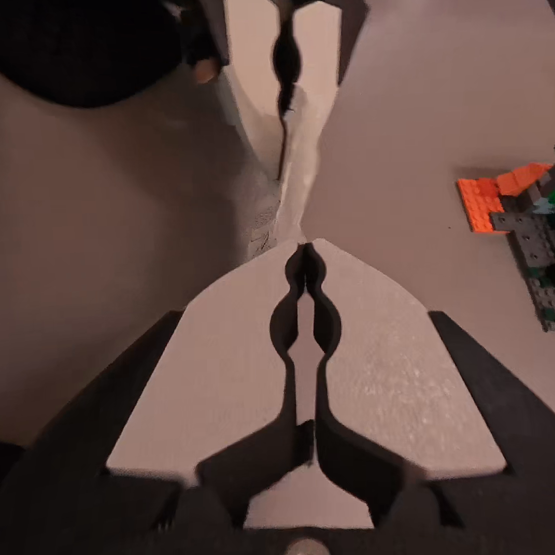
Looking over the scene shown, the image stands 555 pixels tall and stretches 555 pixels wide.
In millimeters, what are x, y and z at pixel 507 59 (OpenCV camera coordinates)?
(244, -229, 417)

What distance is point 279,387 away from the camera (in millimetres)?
78

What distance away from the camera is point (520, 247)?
300 mm

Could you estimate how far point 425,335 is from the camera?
87 millimetres

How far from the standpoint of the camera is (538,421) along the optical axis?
0.068 meters

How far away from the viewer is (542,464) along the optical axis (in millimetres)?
62

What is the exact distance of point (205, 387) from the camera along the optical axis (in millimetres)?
78

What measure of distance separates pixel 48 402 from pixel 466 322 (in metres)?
0.247

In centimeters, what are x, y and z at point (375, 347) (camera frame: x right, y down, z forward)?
(2.1, 1.4, 8.5)

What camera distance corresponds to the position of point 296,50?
207mm

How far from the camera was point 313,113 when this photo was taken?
20.2 centimetres

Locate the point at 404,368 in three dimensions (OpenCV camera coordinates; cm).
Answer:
(2.5, 1.7, 8.0)

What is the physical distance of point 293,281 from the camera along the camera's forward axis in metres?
0.114

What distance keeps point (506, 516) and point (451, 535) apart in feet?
0.037
